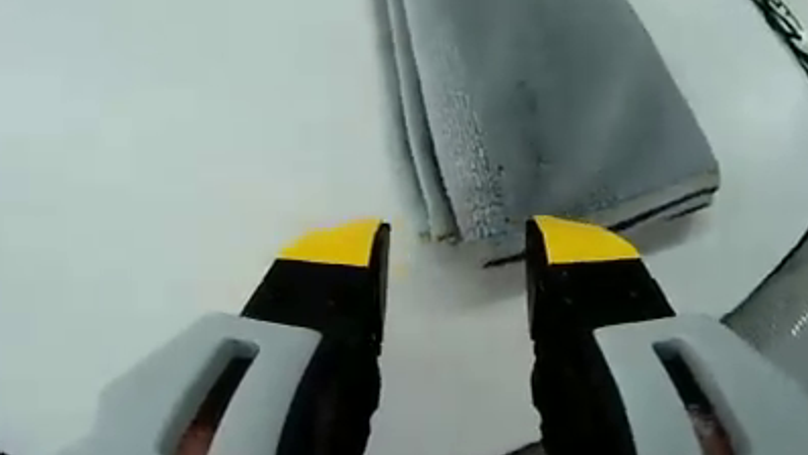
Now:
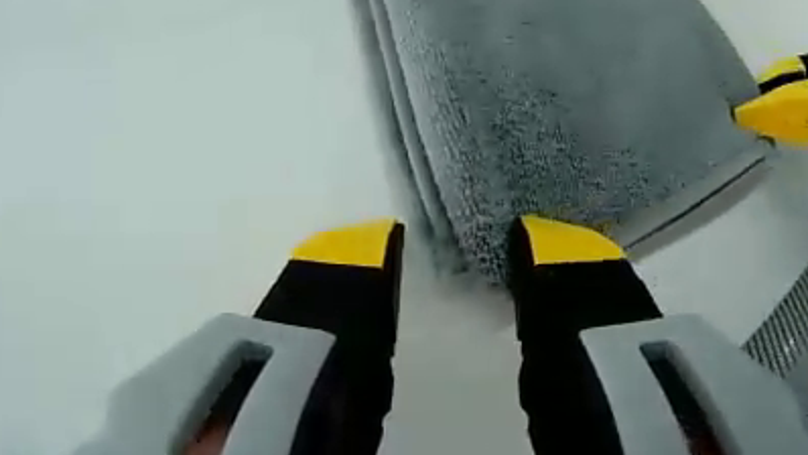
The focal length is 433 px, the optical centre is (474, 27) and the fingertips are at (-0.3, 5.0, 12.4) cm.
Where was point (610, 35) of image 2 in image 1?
[581, 77]
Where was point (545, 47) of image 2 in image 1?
[536, 81]
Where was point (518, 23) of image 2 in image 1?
[517, 60]
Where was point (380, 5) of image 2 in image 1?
[401, 22]
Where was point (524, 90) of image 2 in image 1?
[518, 115]
